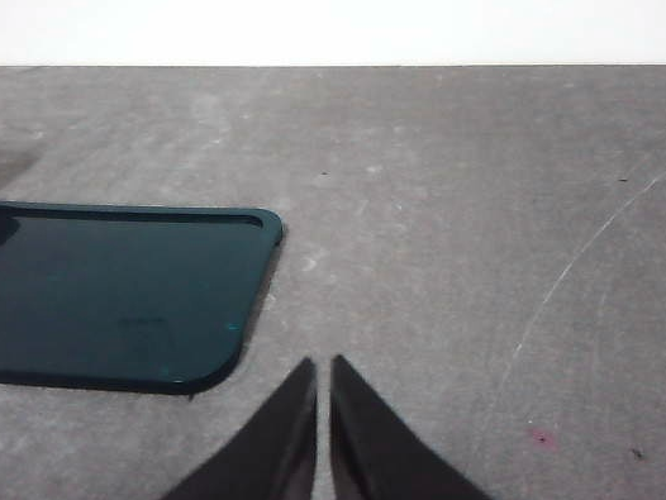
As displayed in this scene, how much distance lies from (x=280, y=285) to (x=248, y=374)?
71mm

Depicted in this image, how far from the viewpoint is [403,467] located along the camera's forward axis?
79mm

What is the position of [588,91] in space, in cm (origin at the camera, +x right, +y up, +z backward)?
(26.2, 16.3, -59.3)

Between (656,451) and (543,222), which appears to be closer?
(656,451)

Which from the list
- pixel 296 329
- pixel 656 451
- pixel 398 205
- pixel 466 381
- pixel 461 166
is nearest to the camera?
pixel 656 451

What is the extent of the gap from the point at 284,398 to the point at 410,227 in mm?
296

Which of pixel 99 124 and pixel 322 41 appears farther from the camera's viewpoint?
pixel 322 41

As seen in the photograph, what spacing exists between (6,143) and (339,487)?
542mm

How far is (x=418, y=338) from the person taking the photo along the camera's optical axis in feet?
0.982

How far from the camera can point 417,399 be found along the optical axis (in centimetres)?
26.6

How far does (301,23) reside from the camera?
0.673m

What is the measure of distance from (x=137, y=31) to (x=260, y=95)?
209 mm

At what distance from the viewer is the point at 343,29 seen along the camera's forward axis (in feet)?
2.205

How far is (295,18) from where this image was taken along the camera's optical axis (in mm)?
670

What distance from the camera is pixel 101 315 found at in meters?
0.316

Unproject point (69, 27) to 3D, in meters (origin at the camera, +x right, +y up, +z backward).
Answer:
(-0.331, 0.280, -0.707)

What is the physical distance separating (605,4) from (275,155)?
418 millimetres

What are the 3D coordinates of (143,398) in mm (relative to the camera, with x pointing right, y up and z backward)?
(-90, -70, -271)

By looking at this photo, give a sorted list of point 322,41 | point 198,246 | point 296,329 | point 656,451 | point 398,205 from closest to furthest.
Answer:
1. point 656,451
2. point 296,329
3. point 198,246
4. point 398,205
5. point 322,41

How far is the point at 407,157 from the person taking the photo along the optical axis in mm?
480

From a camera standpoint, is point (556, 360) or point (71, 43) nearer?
point (556, 360)

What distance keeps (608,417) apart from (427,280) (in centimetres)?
12.0

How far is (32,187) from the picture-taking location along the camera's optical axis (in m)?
0.454
